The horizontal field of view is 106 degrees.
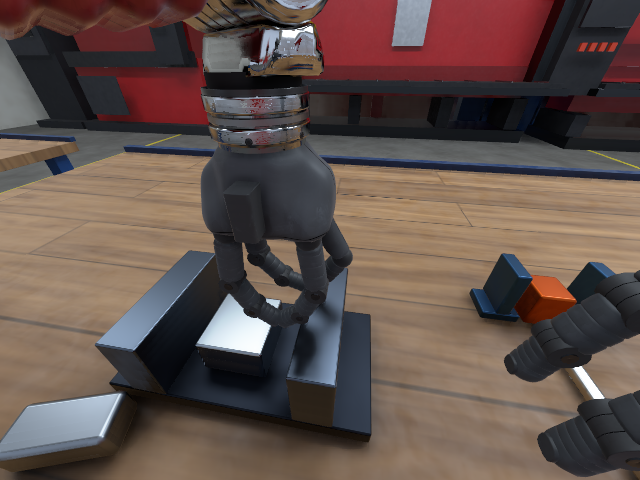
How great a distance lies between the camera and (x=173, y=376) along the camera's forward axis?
0.26m

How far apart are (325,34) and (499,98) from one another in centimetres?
380.5

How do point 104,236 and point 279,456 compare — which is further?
point 104,236

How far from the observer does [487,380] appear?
0.936ft

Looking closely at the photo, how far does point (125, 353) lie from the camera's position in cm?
21.1

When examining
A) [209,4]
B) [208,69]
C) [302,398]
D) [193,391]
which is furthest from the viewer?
[193,391]

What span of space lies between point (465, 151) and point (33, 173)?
6546mm

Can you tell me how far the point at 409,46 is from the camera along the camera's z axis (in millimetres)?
4523

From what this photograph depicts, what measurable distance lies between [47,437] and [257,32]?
35.0 centimetres

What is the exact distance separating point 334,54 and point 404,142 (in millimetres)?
2199

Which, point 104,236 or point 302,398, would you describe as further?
point 104,236

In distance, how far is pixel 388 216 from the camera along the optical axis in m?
0.61

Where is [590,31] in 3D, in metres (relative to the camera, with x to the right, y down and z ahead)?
(4.005, -3.087, 3.604)

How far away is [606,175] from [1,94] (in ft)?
32.99

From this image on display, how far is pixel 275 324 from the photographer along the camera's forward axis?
223 millimetres

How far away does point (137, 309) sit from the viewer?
24.3 cm

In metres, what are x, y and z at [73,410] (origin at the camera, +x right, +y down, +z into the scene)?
(-0.230, 0.159, 0.227)

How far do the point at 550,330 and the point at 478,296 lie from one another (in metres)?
0.29

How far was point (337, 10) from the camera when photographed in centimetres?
440.7

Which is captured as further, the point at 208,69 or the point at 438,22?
the point at 438,22

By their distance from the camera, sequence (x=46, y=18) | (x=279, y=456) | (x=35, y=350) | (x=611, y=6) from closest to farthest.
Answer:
(x=46, y=18)
(x=279, y=456)
(x=35, y=350)
(x=611, y=6)

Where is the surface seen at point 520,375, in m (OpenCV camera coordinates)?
(0.105, 0.071, 0.128)

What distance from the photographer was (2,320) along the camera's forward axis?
350 millimetres
